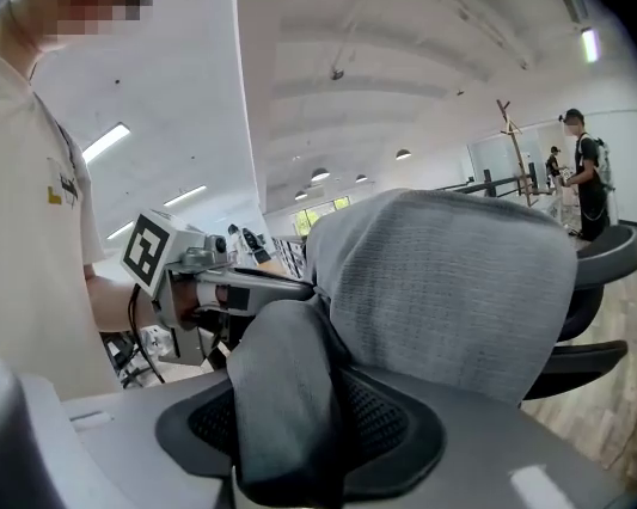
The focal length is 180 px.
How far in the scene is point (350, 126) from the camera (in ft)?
16.652

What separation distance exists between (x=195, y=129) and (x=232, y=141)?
3.561ft

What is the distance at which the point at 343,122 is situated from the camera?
476.3 centimetres

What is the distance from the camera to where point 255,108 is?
4.110 feet

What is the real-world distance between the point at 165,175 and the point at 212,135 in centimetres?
178.5

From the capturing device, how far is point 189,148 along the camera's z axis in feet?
10.955

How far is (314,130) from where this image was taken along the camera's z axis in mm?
4786

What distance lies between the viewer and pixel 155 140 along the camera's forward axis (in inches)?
98.14

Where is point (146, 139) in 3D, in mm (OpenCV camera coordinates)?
(-3206, -2374, 2293)

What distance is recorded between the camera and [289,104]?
11.138ft

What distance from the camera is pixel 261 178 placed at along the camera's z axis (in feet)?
10.621

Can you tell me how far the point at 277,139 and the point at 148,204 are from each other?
4641 mm

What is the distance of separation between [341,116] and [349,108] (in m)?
0.363

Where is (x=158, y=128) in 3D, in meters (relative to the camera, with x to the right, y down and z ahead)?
(-2.856, -2.475, 2.261)

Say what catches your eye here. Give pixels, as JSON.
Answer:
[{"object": "draped cloth", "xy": [451, 286]}]
